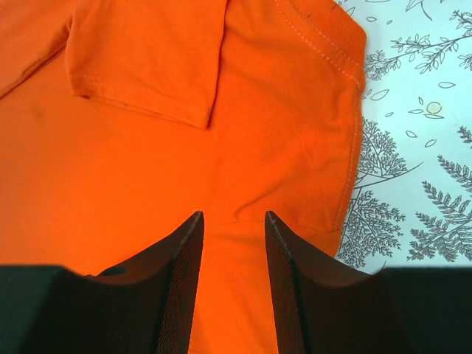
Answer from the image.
Question: fingertips to the orange cloth at (x=222, y=110), forward component along the tool axis only?
Options: 0.223 m | 0.111 m | 0.028 m | 0.056 m
Answer: 0.111 m

Question: Relative to the hand, does the orange cloth at (x=222, y=110) fall on the left or right?
Options: left | right
Answer: left

